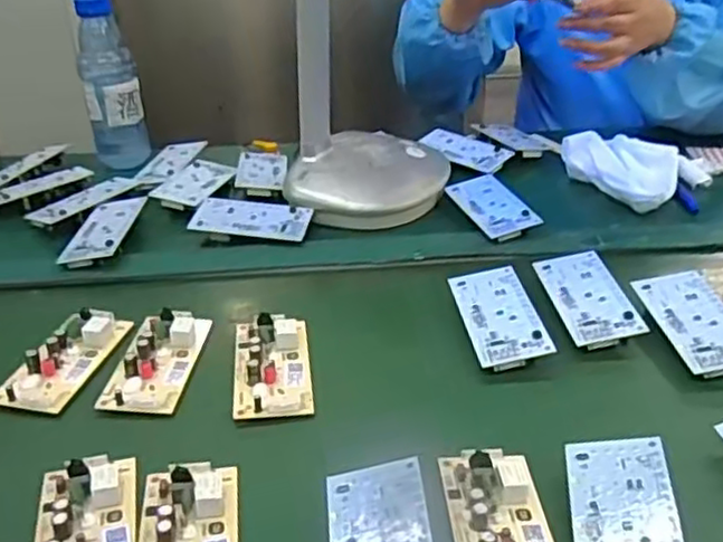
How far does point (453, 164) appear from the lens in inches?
32.81

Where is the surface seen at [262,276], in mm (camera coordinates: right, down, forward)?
(-90, 5, 672)

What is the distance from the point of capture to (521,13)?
1002mm

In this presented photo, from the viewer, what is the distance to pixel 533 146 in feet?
2.899

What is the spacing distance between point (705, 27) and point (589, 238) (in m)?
0.286

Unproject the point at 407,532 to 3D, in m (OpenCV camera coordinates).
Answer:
(0.025, 0.140, 0.400)

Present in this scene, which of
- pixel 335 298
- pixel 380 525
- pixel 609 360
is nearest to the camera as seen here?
pixel 380 525

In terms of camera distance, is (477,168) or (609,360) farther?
(477,168)

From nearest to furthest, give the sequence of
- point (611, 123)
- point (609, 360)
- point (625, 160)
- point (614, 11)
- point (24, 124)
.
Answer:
1. point (609, 360)
2. point (614, 11)
3. point (625, 160)
4. point (611, 123)
5. point (24, 124)

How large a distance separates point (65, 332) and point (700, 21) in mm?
700

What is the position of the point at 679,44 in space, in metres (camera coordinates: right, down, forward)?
(0.337, -0.240, 0.783)

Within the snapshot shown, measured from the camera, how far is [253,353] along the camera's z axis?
0.555 meters

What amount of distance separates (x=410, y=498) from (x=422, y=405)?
0.390ft

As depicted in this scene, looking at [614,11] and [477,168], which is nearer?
[614,11]

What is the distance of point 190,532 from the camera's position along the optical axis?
1.394 ft

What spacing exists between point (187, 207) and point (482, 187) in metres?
0.307

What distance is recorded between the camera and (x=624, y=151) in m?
0.818

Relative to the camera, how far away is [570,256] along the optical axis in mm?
646

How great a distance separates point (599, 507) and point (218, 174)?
561mm

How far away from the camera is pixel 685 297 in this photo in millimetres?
583

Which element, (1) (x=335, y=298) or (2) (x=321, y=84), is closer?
(1) (x=335, y=298)

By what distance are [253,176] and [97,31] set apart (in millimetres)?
247

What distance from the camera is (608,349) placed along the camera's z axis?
55.9 cm
